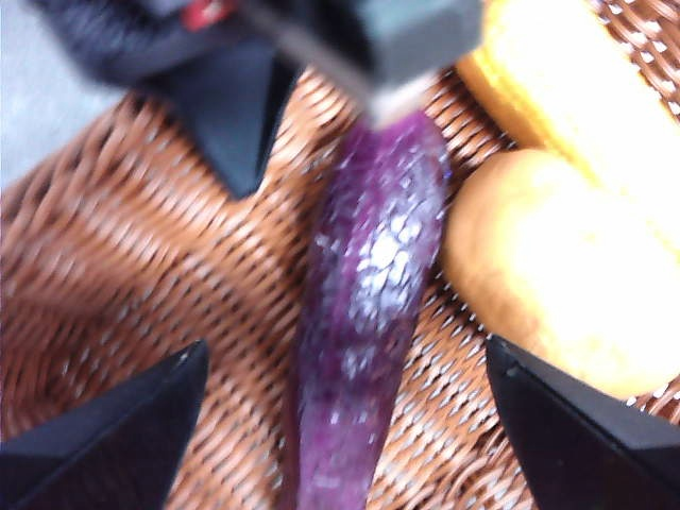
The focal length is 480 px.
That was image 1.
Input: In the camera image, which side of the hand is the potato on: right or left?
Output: right
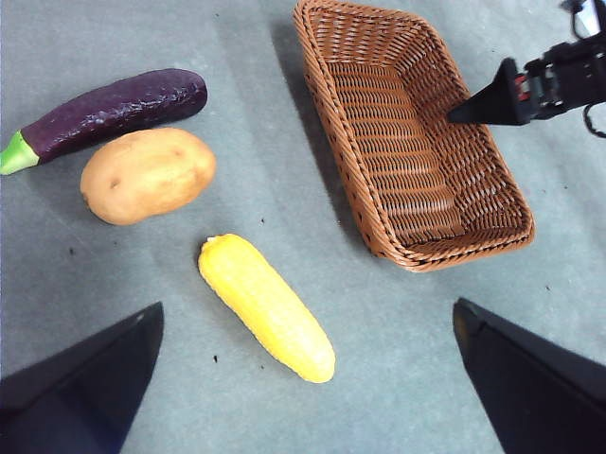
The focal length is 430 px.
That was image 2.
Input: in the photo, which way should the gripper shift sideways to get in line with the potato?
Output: left
